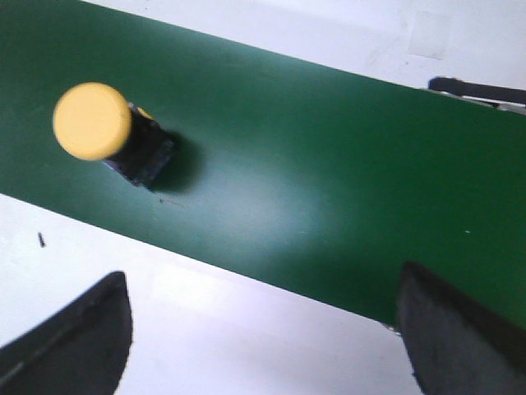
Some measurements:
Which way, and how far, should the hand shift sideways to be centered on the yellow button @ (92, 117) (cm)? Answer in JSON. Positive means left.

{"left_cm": 8.3}

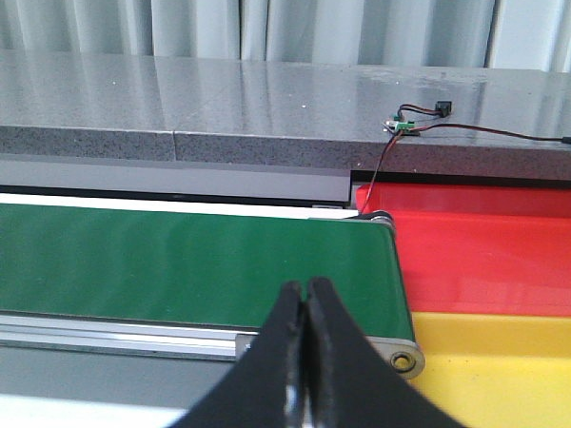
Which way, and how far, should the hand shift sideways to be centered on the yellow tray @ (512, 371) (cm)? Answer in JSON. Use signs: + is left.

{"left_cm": -15.3}

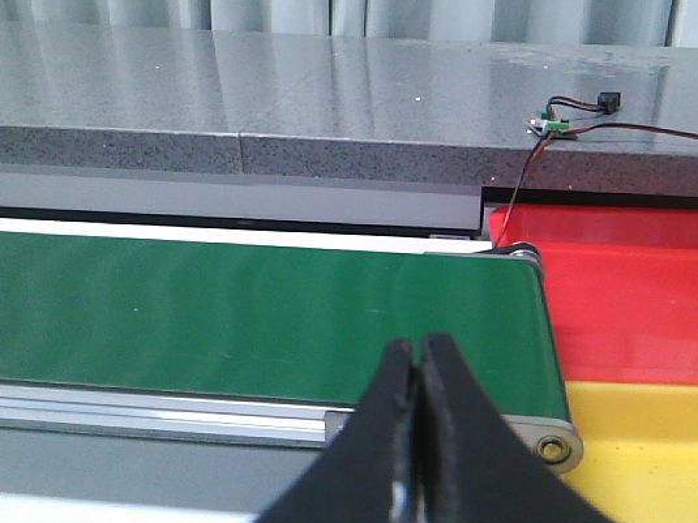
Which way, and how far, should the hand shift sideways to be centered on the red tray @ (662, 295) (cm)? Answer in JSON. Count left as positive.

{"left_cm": -19.3}

